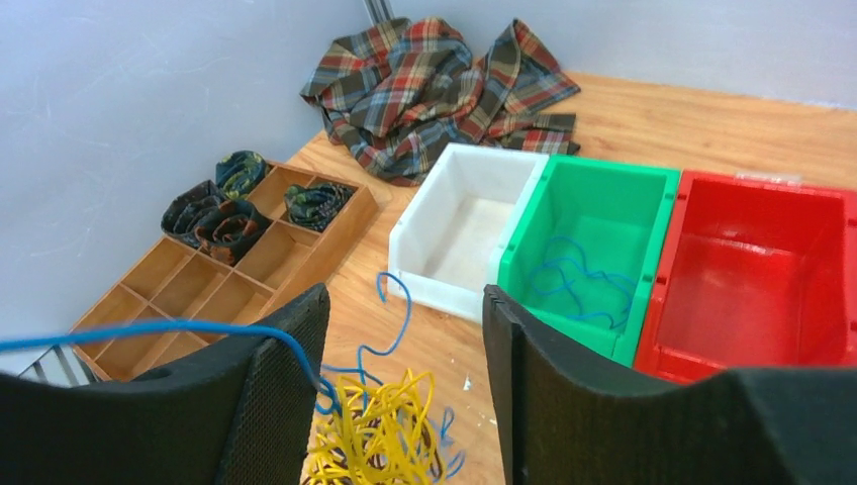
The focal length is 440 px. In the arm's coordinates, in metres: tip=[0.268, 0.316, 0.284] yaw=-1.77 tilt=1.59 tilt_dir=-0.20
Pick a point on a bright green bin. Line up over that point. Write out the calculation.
Bright green bin: at (599, 206)
Spot straight below the gripper: (511, 482)
Error right in the image: about 0.128 m
Error up in the image: about 0.247 m
Image right, in the arm's axes = (cos(yaw), sin(yaw)) = (cos(-1.77), sin(-1.77)) = (-0.198, -0.980)
Image up, in the arm's axes = (-sin(yaw), cos(yaw)) = (0.980, -0.198)
Move = error right * image right + error up * image up = 0.128 * (-0.198, -0.980) + 0.247 * (0.980, -0.198) = (0.217, -0.174) m
Target = tip + move = (0.268, 0.316) + (0.217, -0.174) = (0.485, 0.142) m
Distance to move = sqrt(0.217^2 + (-0.174)^2) = 0.278 m
Lined up before the move (within 0.02 m)? 0.278 >= 0.02, so no
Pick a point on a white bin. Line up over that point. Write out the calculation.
White bin: at (454, 229)
Spot straight below the gripper: (511, 482)
Error right in the image: about -0.034 m
Error up in the image: about 0.273 m
Image right, in the arm's axes = (cos(yaw), sin(yaw)) = (cos(-1.77), sin(-1.77)) = (-0.198, -0.980)
Image up, in the arm's axes = (-sin(yaw), cos(yaw)) = (0.980, -0.198)
Move = error right * image right + error up * image up = -0.034 * (-0.198, -0.980) + 0.273 * (0.980, -0.198) = (0.274, -0.021) m
Target = tip + move = (0.268, 0.316) + (0.274, -0.021) = (0.542, 0.295) m
Distance to move = sqrt(0.274^2 + (-0.021)^2) = 0.275 m
Lined up before the move (within 0.02 m)? 0.275 >= 0.02, so no
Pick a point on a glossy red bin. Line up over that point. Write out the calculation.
Glossy red bin: at (754, 298)
Spot straight below the gripper: (511, 482)
Error right in the image: about 0.228 m
Error up in the image: about 0.129 m
Image right, in the arm's axes = (cos(yaw), sin(yaw)) = (cos(-1.77), sin(-1.77)) = (-0.198, -0.980)
Image up, in the arm's axes = (-sin(yaw), cos(yaw)) = (0.980, -0.198)
Move = error right * image right + error up * image up = 0.228 * (-0.198, -0.980) + 0.129 * (0.980, -0.198) = (0.081, -0.249) m
Target = tip + move = (0.268, 0.316) + (0.081, -0.249) = (0.349, 0.067) m
Distance to move = sqrt(0.081^2 + (-0.249)^2) = 0.262 m
Lined up before the move (within 0.02 m)? 0.262 >= 0.02, so no
